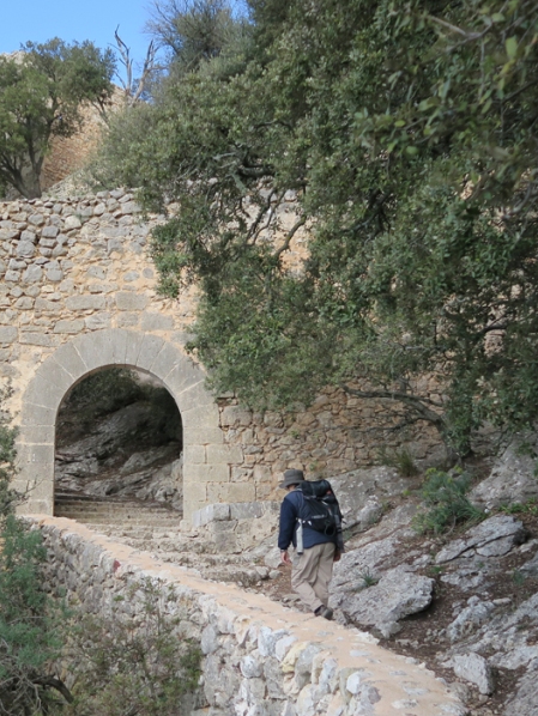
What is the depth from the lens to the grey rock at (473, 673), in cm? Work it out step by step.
Edge pixels: (453, 657), (494, 687)
Physical size across the view ~ 31.1 cm
Size in pixels = sqrt((494 - 453)**2 + (687 - 657)**2) = 51 px
Focal length ~ 940 px
Depth = focal length * physical size / size in pixels = 940 * 31.1 / 51 = 573.2 cm
